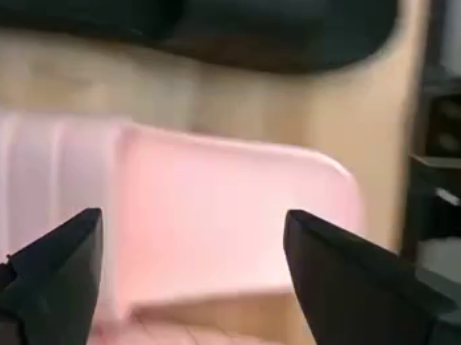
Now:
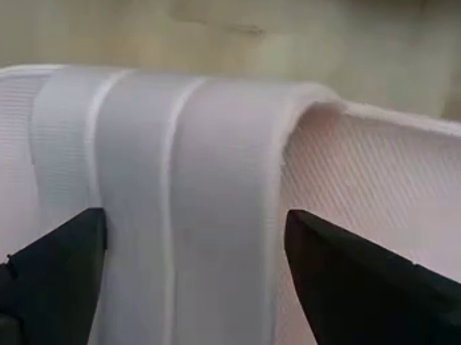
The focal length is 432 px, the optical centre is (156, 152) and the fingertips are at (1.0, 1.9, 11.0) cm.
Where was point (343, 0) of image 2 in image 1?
[132, 66]
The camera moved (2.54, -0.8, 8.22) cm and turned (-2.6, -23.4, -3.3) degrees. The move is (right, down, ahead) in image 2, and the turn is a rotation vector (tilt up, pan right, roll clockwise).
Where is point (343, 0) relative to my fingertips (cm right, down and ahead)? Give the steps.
In image 1: (132, 66)
Lens distortion: small
Corrected for the turn = (132, 66) rotated by (2.6, 23.4, 3.3) degrees = (322, 43)
Shift in y = 43 - 0 = 43 px
Pixels from centre = 43 - 152 = -109 px
Depth = (focal length × move down - pixels from centre × move ahead) / shift = (432 × (-0.8) - (-109) × 8.22) / 43 = (-345.6 - (-895.98)) / 43 = 550.38 / 43 = 12.8 cm
Right of the camera = (x - centre x) × depth / focal length = (343 - 156) × 12.8 / 432 = 5.5 cm
Down from the camera = (y - centre y) × depth / focal length = (0 - 152) × 12.8 / 432 = -4.5 cm
Offset = (right, down, depth) - fingertips = (5.5, -4.5, 12.8) - (1.0, 1.9, 11.0) = (4.5, -6.4, 1.8) cm
Is that point where the fingertips would close? no
